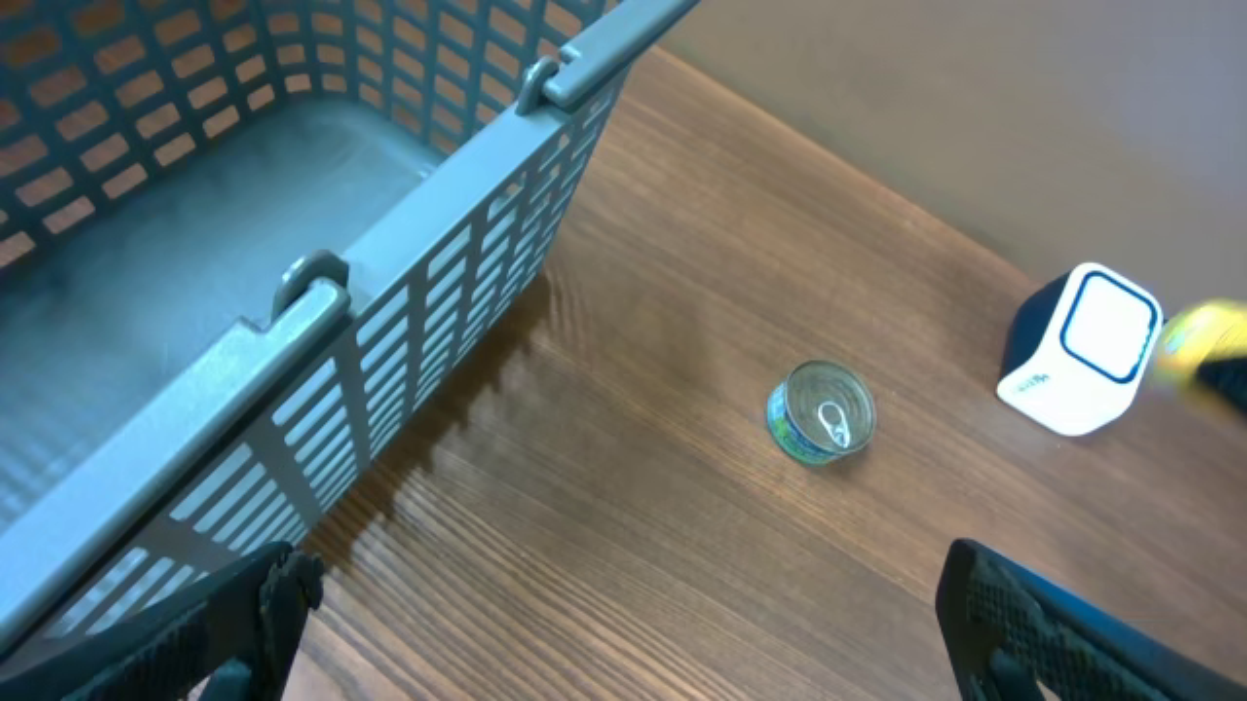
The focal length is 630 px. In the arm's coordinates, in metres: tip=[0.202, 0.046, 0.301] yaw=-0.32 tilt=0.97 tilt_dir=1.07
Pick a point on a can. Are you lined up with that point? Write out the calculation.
Can: pixel (821, 405)
Spot straight below the gripper: (483, 658)
Error right in the picture ≈ 0.228 m
Error up in the picture ≈ 0.173 m
Picture right, in the arm's axes = (cos(yaw), sin(yaw)) = (cos(-0.32), sin(-0.32)) = (0.949, -0.315)
Picture up, in the arm's axes = (-sin(yaw), cos(yaw)) = (0.315, 0.949)
Move = error right × picture right + error up × picture up = 0.228 × (0.949, -0.315) + 0.173 × (0.315, 0.949) = (0.271, 0.092) m
Target = tip + move = (0.202, 0.046) + (0.271, 0.092) = (0.473, 0.138) m
Distance to move = √(0.271² + 0.092²) = 0.286 m
Lined up (within 0.02 m)? 0.286 ≥ 0.02, so no
